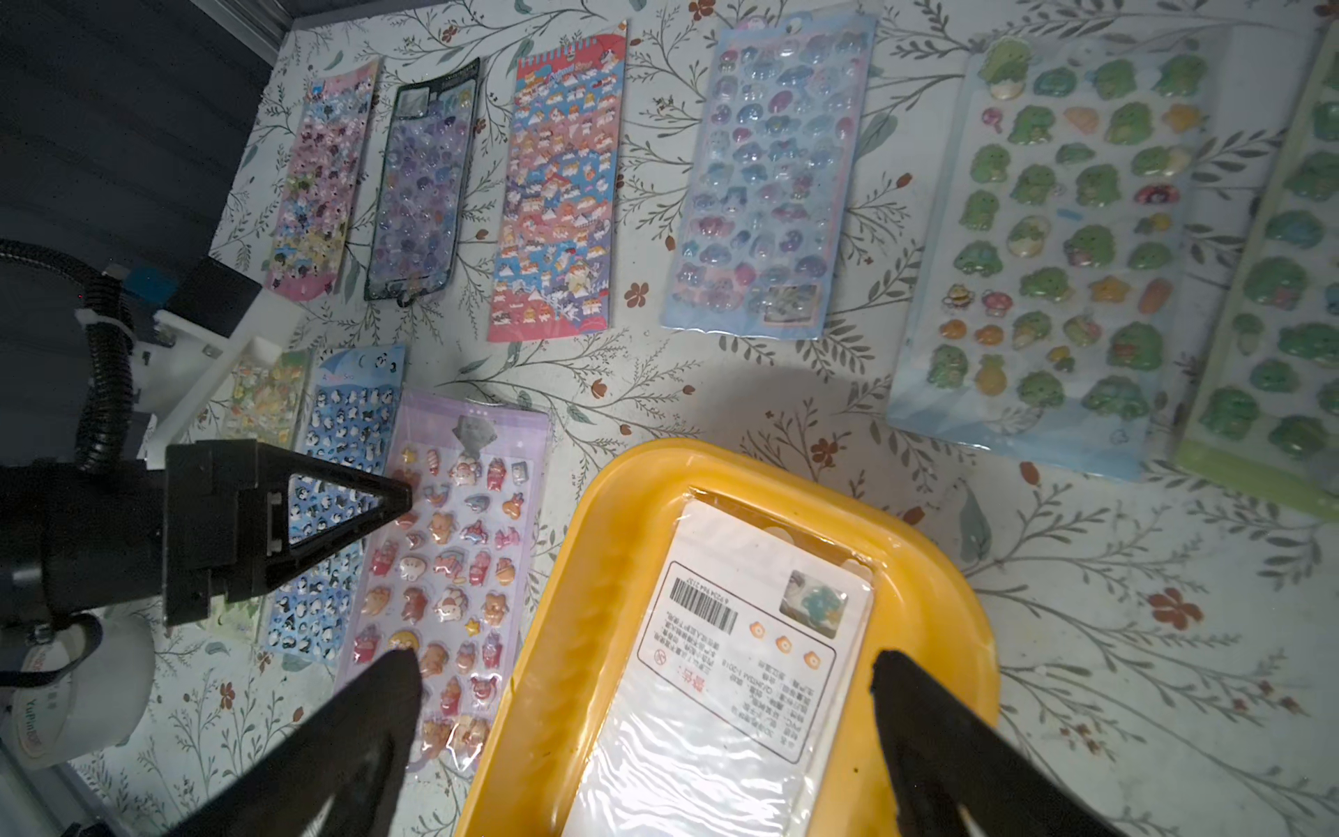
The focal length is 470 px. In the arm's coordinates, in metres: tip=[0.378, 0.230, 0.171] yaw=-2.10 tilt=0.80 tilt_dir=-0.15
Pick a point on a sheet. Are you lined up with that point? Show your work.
Sheet: pixel (754, 653)
Spot straight below the gripper: (757, 604)
Offset right in the picture ≈ -0.003 m
Offset up in the picture ≈ -0.020 m
Picture right, in the arm's axes = (cos(yaw), sin(yaw)) = (cos(-2.10), sin(-2.10)) = (-0.505, -0.863)
Picture up, in the arm's axes = (-sin(yaw), cos(yaw)) = (0.863, -0.505)
Move = offset right × picture right + offset up × picture up = -0.003 × (-0.505, -0.863) + (-0.020) × (0.863, -0.505) = (-0.016, 0.013) m
New position = tip + move = (0.378, 0.230) + (-0.016, 0.013) = (0.362, 0.243) m
Length of the move = √((-0.016)² + 0.013²) = 0.021 m
Lined up (within 0.02 m)? 0.021 ≥ 0.02, so no
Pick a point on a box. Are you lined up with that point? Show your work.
Box: pixel (623, 492)
Spot straight below the gripper: (757, 604)
Offset right in the picture ≈ -0.056 m
Offset up in the picture ≈ 0.047 m
Picture right, in the arm's axes = (cos(yaw), sin(yaw)) = (cos(-2.10), sin(-2.10)) = (-0.505, -0.863)
Picture up, in the arm's axes = (-sin(yaw), cos(yaw)) = (0.863, -0.505)
Move = offset right × picture right + offset up × picture up = -0.056 × (-0.505, -0.863) + 0.047 × (0.863, -0.505) = (0.069, 0.025) m
New position = tip + move = (0.378, 0.230) + (0.069, 0.025) = (0.447, 0.255) m
Length of the move = √(0.069² + 0.025²) = 0.073 m
Lined up (within 0.02 m)? 0.073 ≥ 0.02, so no
